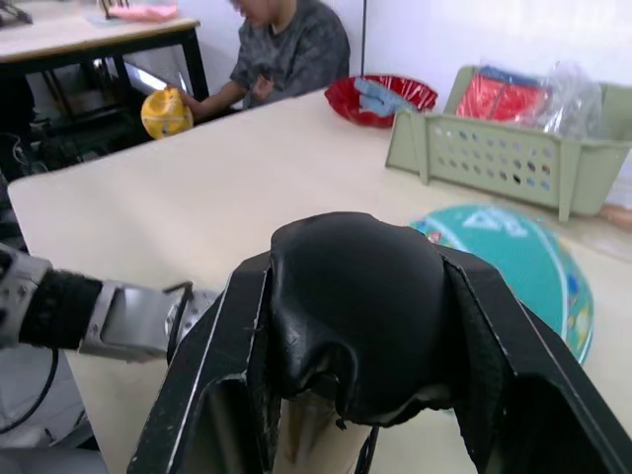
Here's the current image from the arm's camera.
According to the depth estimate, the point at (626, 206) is 20 inches from the camera.
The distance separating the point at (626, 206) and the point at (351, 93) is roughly 21 inches.
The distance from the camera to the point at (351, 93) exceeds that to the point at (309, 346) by 30 inches.
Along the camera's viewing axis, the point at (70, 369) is 15 inches out.
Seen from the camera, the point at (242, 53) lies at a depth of 51 inches.
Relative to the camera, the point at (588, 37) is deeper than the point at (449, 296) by 21 inches.
